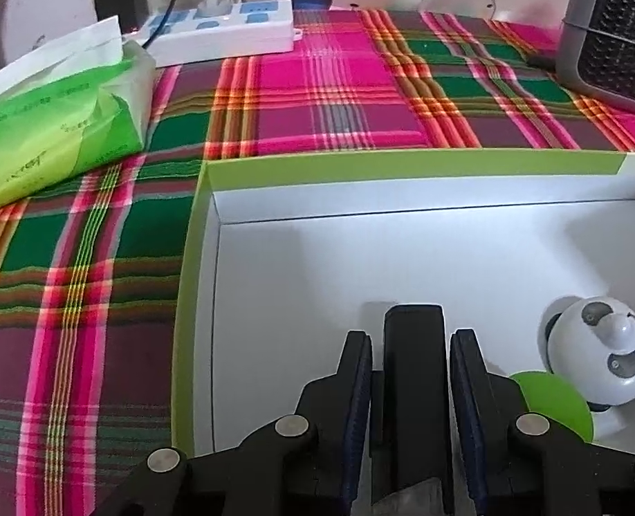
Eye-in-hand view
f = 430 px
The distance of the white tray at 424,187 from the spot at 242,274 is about 0.087m.
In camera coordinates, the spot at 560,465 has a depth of 0.060m.
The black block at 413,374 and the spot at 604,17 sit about 0.305m from each other.
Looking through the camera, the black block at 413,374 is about 0.114m away.
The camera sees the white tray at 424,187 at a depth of 0.181m.
